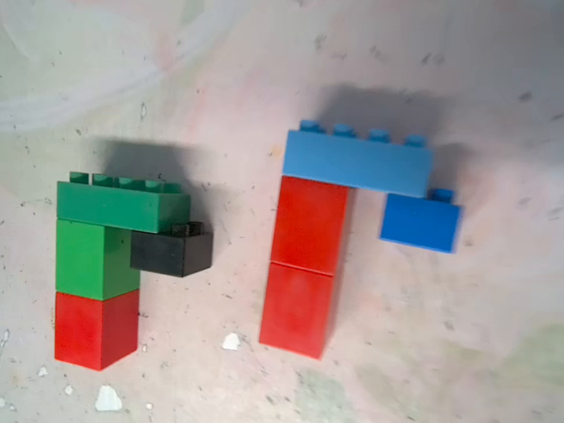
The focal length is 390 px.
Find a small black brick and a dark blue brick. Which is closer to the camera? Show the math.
Small black brick: at (167, 254), depth ≈ 20.8 cm
Dark blue brick: at (420, 224), depth ≈ 17.0 cm
Comparison: 17.0 < 20.8
Closer to the camera: dark blue brick
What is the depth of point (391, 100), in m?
0.200
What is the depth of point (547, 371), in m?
0.193
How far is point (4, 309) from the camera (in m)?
0.286
